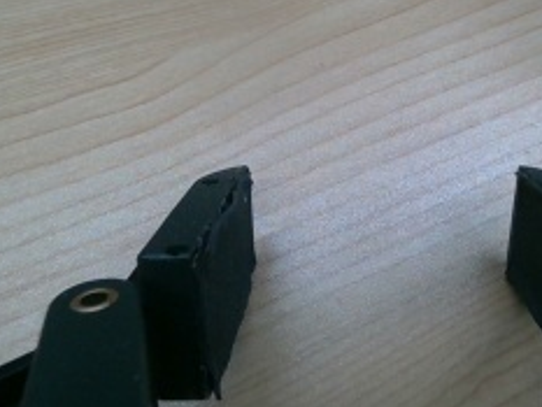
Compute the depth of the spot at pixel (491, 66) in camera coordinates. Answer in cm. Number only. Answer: 12.9
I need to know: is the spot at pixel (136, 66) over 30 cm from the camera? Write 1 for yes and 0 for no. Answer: 0
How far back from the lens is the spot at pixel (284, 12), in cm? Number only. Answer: 14.6
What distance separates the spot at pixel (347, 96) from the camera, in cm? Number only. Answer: 13.0
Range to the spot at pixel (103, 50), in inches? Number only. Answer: 5.8
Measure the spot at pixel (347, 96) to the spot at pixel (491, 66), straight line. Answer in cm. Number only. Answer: 4.1
